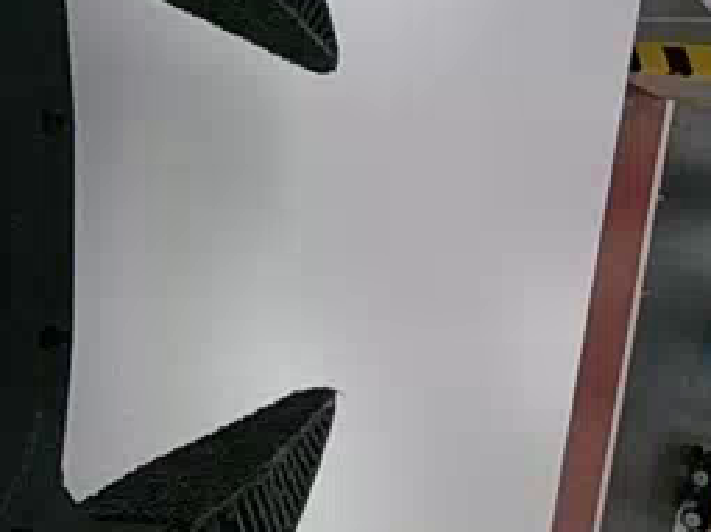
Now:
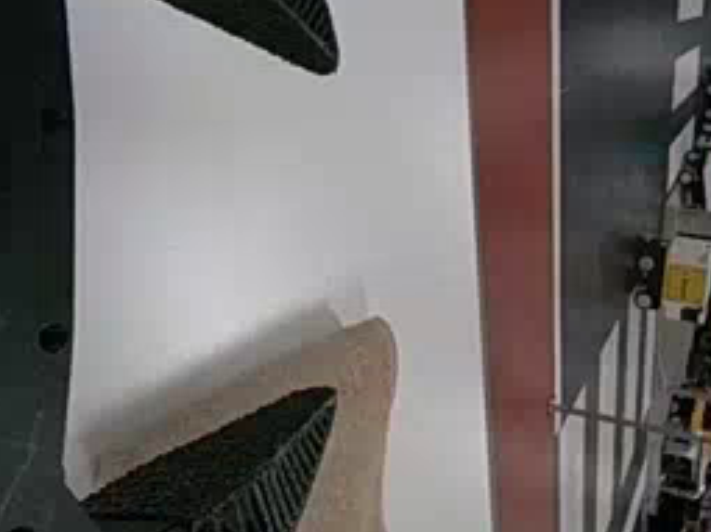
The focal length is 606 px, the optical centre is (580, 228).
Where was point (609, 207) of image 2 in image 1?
[670, 411]
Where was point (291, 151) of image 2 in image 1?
[411, 501]
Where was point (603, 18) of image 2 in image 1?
[693, 224]
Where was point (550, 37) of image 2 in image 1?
[641, 241]
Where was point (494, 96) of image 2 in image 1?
hidden
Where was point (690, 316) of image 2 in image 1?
out of view
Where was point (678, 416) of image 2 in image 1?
out of view
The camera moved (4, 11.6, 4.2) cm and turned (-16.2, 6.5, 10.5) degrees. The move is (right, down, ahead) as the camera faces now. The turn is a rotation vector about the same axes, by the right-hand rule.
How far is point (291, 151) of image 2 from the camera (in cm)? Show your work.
Match in image 1: (411, 501)
Lens distortion: small
Corrected for the turn = (411, 501) rotated by (16.2, -6.5, -10.5) degrees = (388, 350)
Disparity in y = 350 − 151 = 199 px
Pixels from centre = 350 − 228 = 122 px
Depth = (focal length × move down − pixels from centre × move ahead) / disparity = (606 × 11.6 − 122 × 4.2) / 199 = (7029.6 − 512.4) / 199 = 6517.2 / 199 = 32.7 cm
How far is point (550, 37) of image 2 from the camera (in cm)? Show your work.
Match in image 1: (641, 241)
Lens distortion: small
Corrected for the turn = (641, 241) rotated by (16.2, -6.5, -10.5) degrees = (558, 62)
Disparity in y = 62 − 37 = 25 px
Pixels from centre = 62 − 228 = -166 px
Depth = (focal length × move down − pixels from centre × move ahead) / disparity = (606 × 11.6 − (-166) × 4.2) / 25 = (7029.6 − (-697.2)) / 25 = 7726.8 / 25 = 309.1 cm
